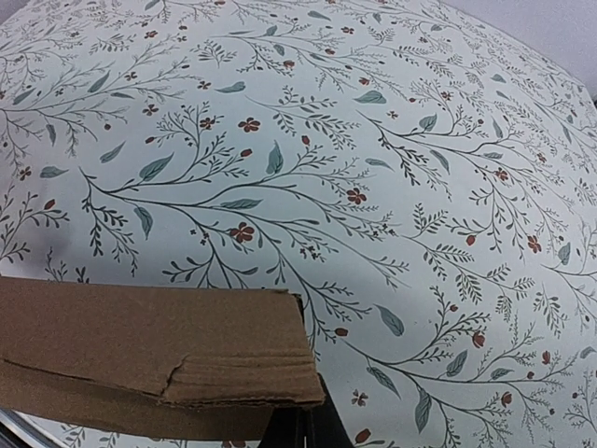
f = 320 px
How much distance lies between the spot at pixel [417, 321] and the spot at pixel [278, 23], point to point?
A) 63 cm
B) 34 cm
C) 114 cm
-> B
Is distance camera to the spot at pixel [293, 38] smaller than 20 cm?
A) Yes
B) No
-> B
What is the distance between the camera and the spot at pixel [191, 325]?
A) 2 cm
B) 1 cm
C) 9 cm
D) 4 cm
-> C
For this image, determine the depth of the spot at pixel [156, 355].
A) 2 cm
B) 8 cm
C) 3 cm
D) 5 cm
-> B
